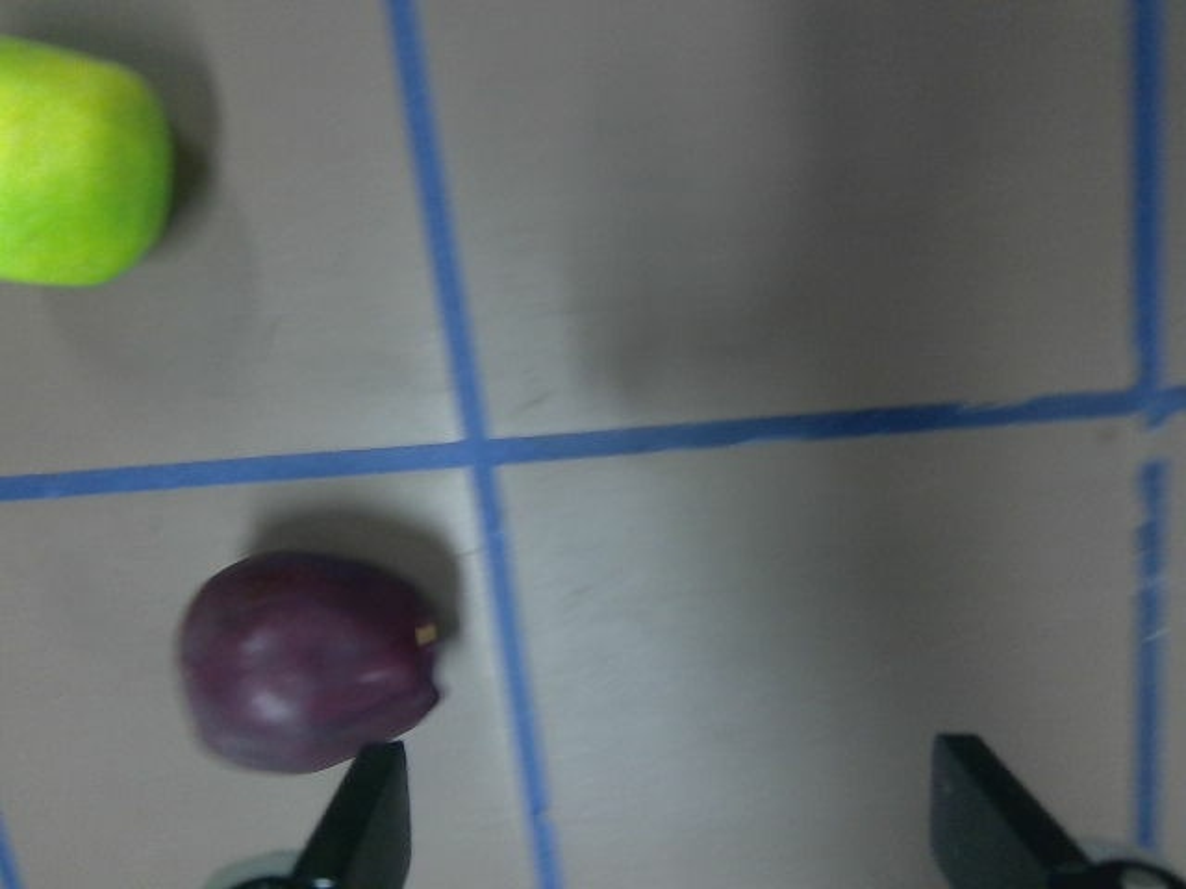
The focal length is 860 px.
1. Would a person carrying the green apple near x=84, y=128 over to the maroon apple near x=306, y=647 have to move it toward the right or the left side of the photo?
right
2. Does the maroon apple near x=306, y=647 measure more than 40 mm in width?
yes
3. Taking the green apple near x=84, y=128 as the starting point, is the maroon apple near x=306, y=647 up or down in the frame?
down
